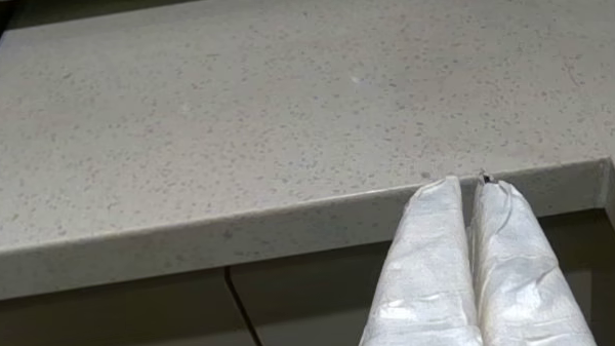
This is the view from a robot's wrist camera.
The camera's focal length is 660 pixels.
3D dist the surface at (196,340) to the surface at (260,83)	16.5 cm
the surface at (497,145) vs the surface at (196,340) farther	The surface at (196,340)
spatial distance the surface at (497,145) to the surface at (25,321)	28.7 cm
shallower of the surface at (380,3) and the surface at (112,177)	The surface at (112,177)
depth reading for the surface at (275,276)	37.3 cm
